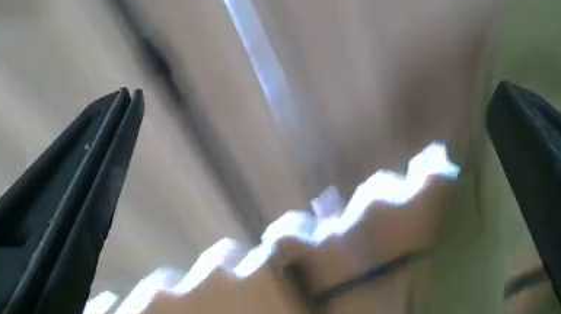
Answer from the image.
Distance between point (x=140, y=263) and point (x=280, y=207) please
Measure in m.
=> About 0.351 metres
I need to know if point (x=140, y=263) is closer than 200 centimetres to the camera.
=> Yes
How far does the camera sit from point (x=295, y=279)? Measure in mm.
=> About 1182 millimetres
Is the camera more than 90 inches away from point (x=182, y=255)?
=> No
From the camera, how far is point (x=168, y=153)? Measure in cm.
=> About 90.1 centimetres
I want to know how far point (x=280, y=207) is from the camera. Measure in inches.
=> About 43.4 inches
